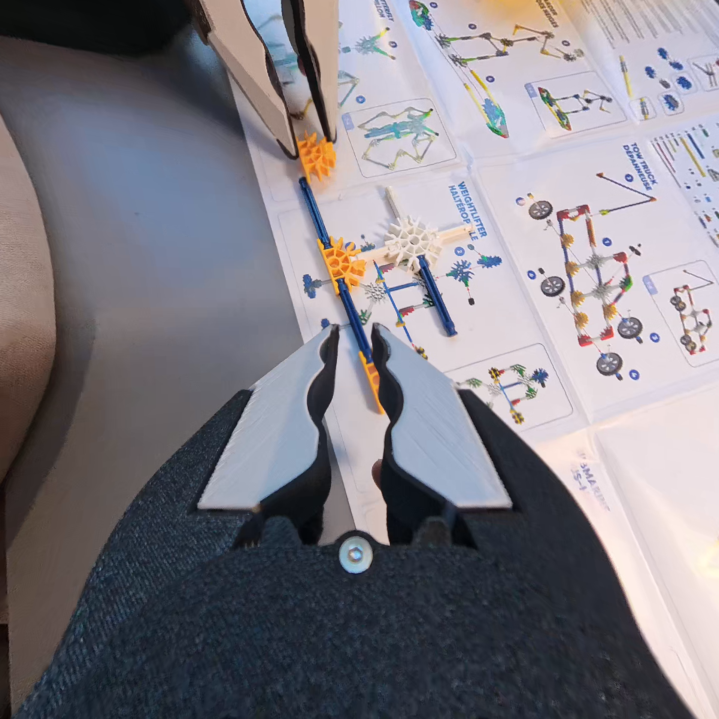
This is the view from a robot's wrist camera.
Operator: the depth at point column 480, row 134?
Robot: 221 mm
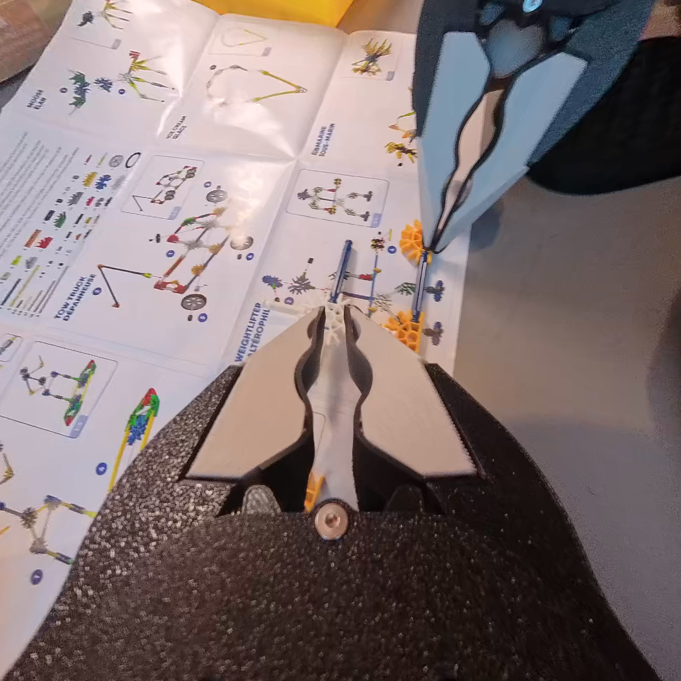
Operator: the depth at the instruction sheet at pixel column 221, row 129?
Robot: 263 mm
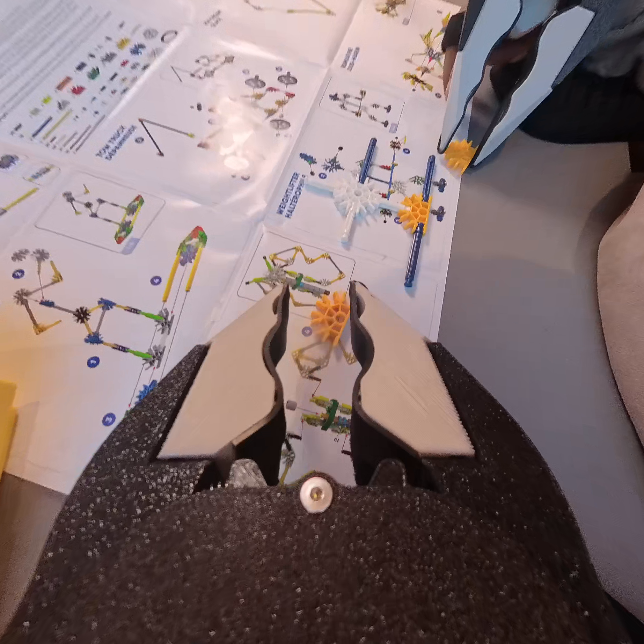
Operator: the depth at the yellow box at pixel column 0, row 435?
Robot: 128 mm
